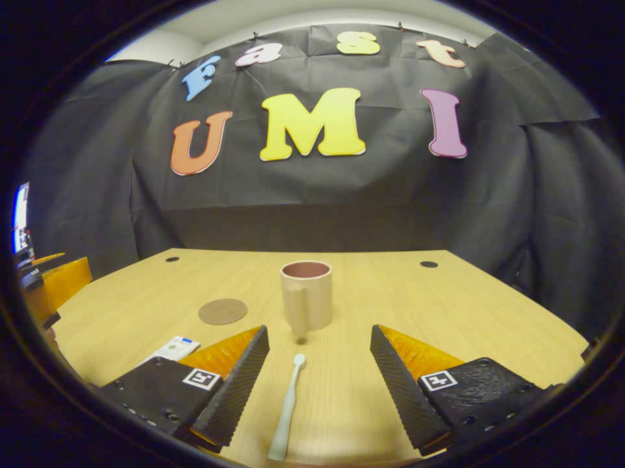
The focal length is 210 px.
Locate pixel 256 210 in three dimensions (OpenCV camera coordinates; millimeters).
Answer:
(-192, -92, 688)

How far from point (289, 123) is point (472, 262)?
872 mm

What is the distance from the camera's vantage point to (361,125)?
1.915ft

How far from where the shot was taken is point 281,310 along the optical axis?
34.4cm

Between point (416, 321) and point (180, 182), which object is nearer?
point (416, 321)

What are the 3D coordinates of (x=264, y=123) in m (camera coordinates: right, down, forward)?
(-0.178, -0.454, 0.641)

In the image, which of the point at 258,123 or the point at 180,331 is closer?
the point at 180,331

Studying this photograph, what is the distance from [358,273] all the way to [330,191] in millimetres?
308

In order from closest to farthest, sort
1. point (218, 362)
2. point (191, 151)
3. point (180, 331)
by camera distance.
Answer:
point (218, 362) < point (180, 331) < point (191, 151)

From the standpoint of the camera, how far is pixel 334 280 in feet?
1.54

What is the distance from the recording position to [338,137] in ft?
1.99

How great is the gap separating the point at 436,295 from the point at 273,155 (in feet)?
2.17

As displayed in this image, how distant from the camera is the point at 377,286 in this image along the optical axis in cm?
42.3

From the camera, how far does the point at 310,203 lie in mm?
661

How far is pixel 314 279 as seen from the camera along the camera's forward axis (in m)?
0.27

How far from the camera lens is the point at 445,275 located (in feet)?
1.42

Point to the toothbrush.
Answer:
[288,408]

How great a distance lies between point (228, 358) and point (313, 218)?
0.60m

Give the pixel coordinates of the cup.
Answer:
(306, 303)
